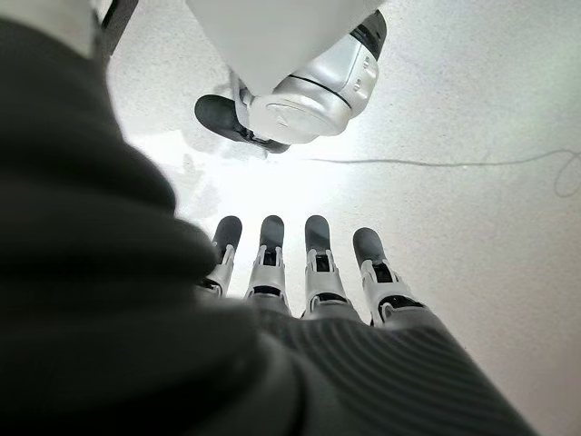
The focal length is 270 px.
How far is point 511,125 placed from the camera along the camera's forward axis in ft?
1.88

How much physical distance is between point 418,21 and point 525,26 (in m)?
0.25

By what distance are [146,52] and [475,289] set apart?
2.820 feet

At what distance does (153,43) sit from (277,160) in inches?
11.95

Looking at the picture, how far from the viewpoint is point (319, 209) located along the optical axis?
1.887ft

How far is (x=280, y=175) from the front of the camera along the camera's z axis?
1.820 ft

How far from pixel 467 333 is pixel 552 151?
0.46 m

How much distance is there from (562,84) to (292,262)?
2.339 ft

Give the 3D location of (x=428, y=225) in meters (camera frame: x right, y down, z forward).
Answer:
(0.357, 0.012, 0.596)

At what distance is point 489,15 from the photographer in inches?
20.79

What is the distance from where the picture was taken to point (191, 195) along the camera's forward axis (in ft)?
1.80

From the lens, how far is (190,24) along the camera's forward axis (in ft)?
1.57

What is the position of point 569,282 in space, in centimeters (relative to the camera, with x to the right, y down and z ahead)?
(76.4, 15.8, 65.9)

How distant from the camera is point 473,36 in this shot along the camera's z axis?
0.53 metres

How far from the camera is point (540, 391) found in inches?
28.48

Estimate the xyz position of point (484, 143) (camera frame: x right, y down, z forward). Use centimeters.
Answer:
(46.3, -16.6, 57.3)

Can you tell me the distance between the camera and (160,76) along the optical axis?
0.49 meters

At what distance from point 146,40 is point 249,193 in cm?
32.7
